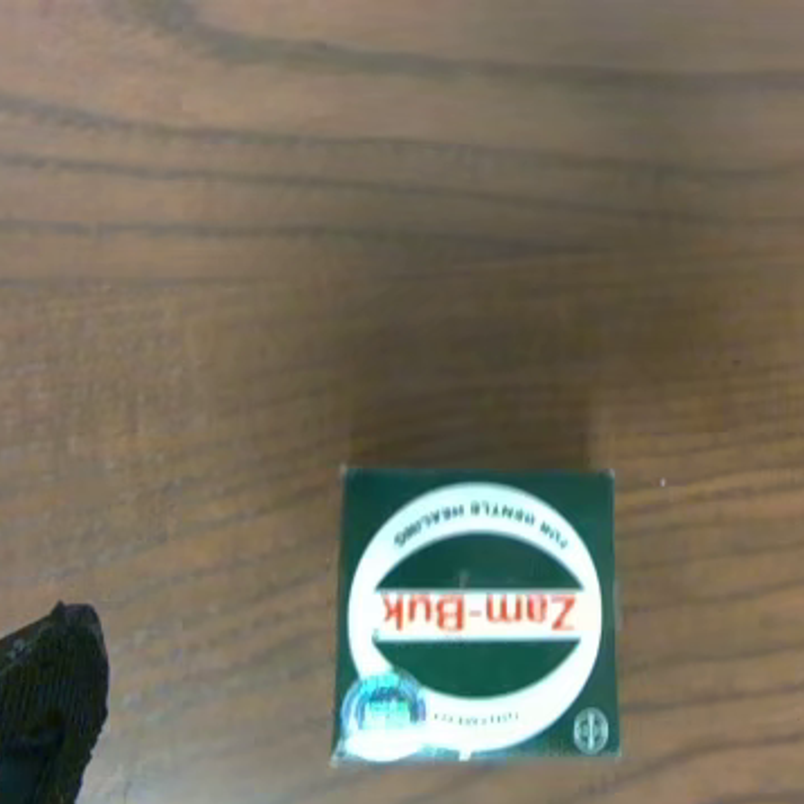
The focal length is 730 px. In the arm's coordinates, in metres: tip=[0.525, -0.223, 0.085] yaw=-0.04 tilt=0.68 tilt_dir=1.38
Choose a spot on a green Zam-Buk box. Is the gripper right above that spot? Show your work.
Green Zam-Buk box: at (478, 561)
Going straight down, the gripper lands at: (429, 637)
Error right in the picture ≈ 0.010 m
Error up in the picture ≈ 0.015 m
Picture right, in the arm's axes = (cos(yaw), sin(yaw)) = (cos(-0.04), sin(-0.04)) = (0.999, -0.040)
Picture up, in the arm's axes = (-sin(yaw), cos(yaw)) = (0.040, 0.999)
Move = error right * picture right + error up * picture up = 0.010 * (0.999, -0.040) + 0.015 * (0.040, 0.999) = (0.011, 0.015) m
New position = tip + move = (0.525, -0.223) + (0.011, 0.015) = (0.536, -0.208) m
Distance to move = sqrt(0.011^2 + 0.015^2) = 0.019 m
Lined up (within 0.02 m)? 0.019 < 0.02, so yes
